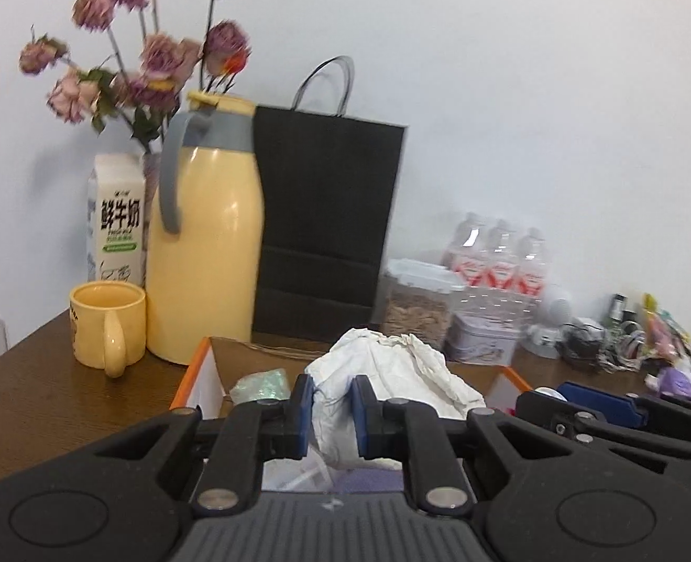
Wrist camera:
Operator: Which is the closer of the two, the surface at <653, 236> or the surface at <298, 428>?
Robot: The surface at <298, 428>
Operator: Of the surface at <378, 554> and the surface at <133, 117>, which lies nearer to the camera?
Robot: The surface at <378, 554>
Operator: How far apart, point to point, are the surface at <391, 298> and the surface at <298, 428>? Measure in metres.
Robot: 0.478 m
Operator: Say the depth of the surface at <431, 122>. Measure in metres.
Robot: 0.621 m
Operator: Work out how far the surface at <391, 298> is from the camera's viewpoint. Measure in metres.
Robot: 0.567 m
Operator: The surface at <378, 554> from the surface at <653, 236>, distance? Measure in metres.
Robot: 0.965 m
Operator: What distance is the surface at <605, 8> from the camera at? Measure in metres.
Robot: 0.554 m
